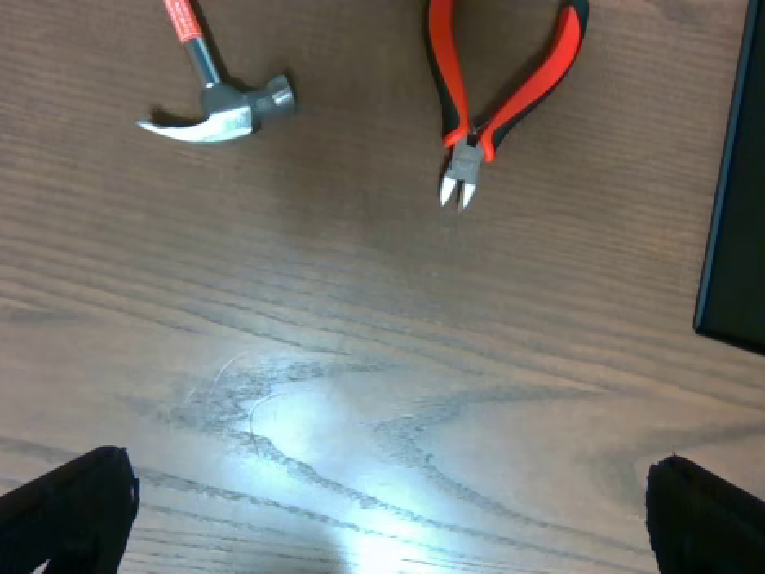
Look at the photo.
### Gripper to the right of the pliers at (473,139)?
No

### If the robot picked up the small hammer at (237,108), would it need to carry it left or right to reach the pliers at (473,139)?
right

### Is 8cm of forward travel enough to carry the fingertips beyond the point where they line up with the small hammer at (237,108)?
No

